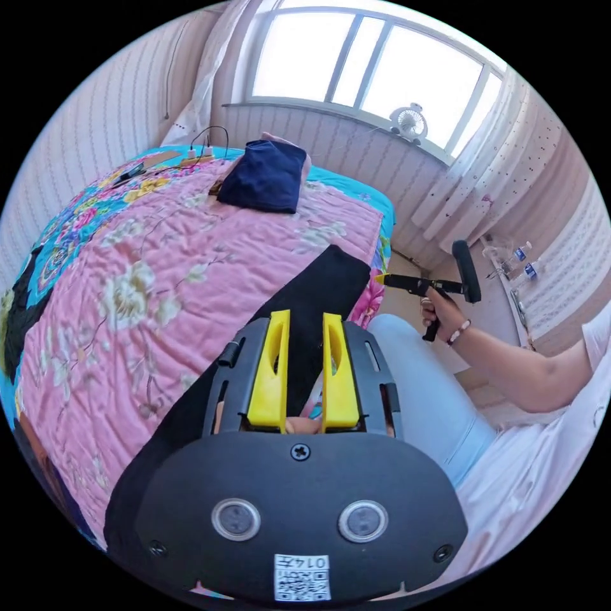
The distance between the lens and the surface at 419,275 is 1.478 metres.
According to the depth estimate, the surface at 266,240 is 0.401 metres from the camera.
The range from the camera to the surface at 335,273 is 0.381 metres.
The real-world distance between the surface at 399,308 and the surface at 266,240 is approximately 1.155 metres.
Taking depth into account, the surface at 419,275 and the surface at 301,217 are 1.461 metres apart.
